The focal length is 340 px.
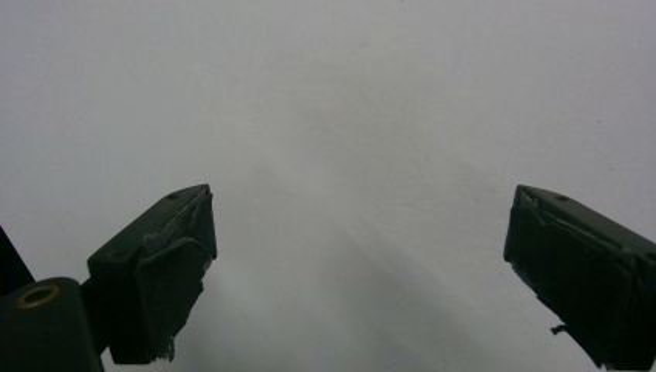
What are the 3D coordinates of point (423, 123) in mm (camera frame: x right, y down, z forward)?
(48, -31, 170)

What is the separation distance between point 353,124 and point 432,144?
0.04 meters

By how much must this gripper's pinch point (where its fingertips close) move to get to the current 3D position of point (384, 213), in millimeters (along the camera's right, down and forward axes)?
(17, 6, 38)

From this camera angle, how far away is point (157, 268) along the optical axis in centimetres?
6.5

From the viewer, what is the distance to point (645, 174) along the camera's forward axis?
15.8 cm

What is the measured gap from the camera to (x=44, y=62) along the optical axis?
18.7 centimetres

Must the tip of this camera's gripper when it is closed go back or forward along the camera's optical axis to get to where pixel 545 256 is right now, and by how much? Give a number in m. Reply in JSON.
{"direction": "back", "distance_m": 0.036}

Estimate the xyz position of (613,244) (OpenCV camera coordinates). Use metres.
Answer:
(0.054, 0.011, 0.063)

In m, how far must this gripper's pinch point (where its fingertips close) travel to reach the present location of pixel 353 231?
0.04

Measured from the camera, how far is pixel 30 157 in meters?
0.16

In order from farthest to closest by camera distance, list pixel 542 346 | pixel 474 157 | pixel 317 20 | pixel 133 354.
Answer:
pixel 317 20, pixel 474 157, pixel 542 346, pixel 133 354

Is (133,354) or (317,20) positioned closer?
(133,354)

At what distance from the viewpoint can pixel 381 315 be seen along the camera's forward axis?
134mm

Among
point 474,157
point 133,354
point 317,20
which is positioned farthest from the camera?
point 317,20

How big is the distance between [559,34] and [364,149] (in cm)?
14.0

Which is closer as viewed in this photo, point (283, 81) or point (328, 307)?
point (328, 307)

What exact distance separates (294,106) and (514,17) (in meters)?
0.14

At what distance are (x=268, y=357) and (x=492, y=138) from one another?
142mm

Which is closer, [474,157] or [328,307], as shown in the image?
[328,307]

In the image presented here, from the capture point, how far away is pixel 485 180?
6.18 inches

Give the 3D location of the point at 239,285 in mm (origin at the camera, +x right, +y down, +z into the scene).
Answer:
(-36, 41, 138)

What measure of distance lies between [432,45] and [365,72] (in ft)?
0.14

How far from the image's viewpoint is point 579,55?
7.41 inches

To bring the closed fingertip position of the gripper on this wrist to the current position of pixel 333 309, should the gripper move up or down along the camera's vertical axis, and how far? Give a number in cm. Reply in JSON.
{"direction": "down", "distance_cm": 4.3}

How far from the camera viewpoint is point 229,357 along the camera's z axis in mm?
128

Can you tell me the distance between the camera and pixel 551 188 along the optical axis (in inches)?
6.11

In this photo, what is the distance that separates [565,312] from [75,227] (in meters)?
0.18
